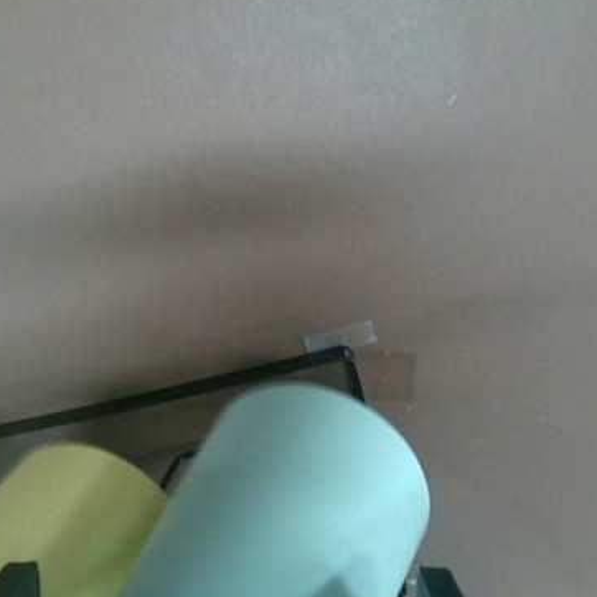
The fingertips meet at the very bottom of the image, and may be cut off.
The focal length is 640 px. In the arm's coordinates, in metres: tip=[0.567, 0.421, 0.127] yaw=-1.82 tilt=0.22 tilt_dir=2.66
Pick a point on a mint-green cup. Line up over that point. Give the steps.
Mint-green cup: pixel (272, 578)
Going straight down, the gripper lands at: (234, 581)
Error right in the image ~ 0.011 m
Error up in the image ~ 0.011 m
Image right, in the arm's axes = (cos(yaw), sin(yaw)) = (cos(-1.82), sin(-1.82)) = (-0.247, -0.969)
Image up, in the arm's axes = (-sin(yaw), cos(yaw)) = (0.969, -0.247)
Move = error right * image right + error up * image up = 0.011 * (-0.247, -0.969) + 0.011 * (0.969, -0.247) = (0.008, -0.013) m
Goal = tip + move = (0.567, 0.421) + (0.008, -0.013) = (0.575, 0.408) m
Distance to move = sqrt(0.008**2 + (-0.013)**2) = 0.015 m
Lined up to begin with (within 0.02 m)? 0.015 < 0.02, so yes
